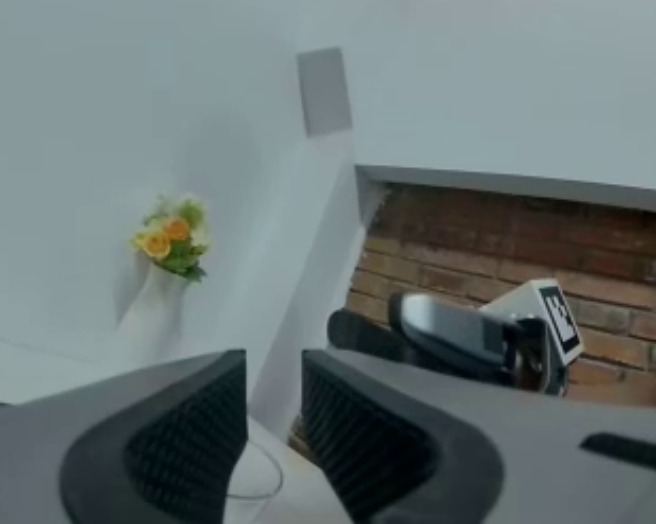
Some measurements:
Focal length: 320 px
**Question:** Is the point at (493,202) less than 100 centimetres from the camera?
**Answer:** Yes

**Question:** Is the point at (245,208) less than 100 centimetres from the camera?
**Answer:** Yes

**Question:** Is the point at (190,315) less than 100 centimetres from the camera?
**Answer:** Yes

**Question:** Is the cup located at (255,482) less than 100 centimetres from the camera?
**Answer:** Yes

